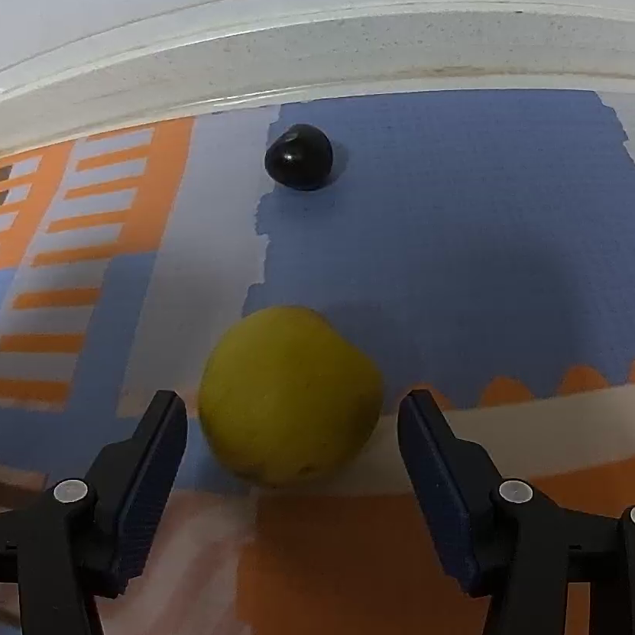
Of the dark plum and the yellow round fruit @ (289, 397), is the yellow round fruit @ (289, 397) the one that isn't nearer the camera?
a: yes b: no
b: no
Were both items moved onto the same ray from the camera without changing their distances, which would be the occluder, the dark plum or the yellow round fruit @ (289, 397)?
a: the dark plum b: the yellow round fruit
b: the yellow round fruit
